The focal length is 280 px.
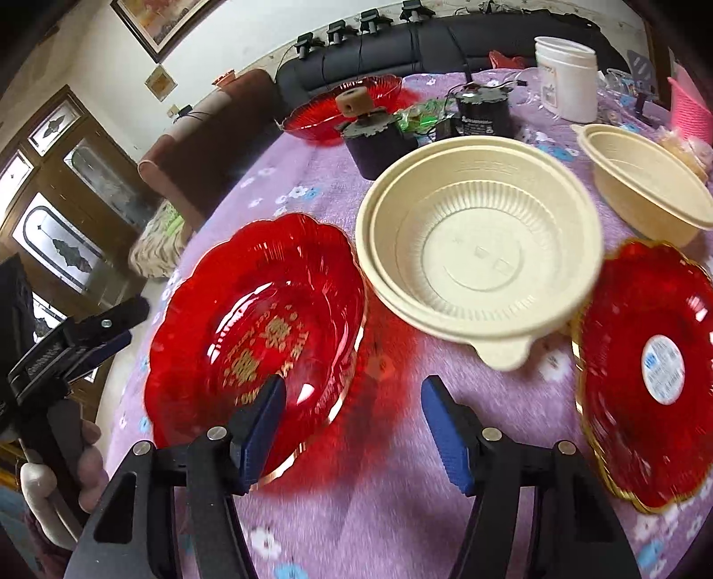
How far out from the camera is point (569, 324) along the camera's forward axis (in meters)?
0.123

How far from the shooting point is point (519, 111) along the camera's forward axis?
0.235m

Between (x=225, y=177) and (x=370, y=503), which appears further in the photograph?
(x=225, y=177)

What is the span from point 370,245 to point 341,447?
12.2 cm

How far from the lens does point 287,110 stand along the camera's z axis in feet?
4.027

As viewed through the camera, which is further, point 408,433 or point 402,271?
point 402,271

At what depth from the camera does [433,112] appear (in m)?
0.255

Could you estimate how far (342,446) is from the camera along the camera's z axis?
15.0cm

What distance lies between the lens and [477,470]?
5.8cm

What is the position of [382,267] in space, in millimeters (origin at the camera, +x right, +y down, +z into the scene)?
(16, -22, 147)

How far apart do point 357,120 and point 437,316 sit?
0.241 metres

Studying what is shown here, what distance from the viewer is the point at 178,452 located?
0.064 m

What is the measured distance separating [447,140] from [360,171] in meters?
0.127

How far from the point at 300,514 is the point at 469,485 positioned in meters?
0.131

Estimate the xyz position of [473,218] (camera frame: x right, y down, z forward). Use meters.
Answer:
(0.089, -0.065, 0.180)

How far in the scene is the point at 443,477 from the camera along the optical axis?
4.74 inches
